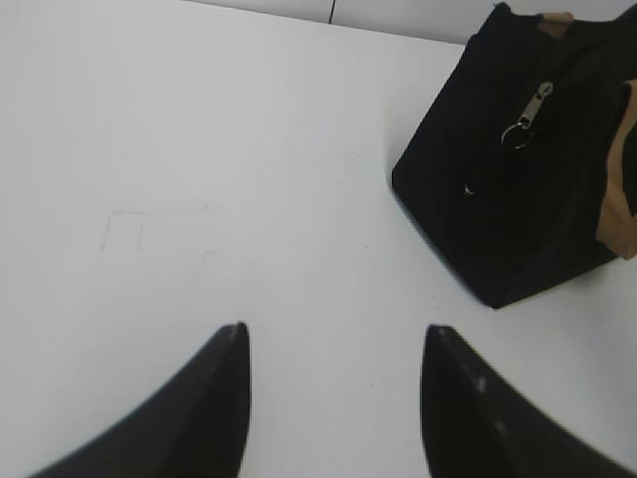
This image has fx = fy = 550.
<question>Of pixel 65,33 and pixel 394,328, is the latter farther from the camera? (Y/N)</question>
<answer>N</answer>
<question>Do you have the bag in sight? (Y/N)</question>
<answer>Y</answer>
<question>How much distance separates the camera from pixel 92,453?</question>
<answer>Roughly 7.4 cm</answer>
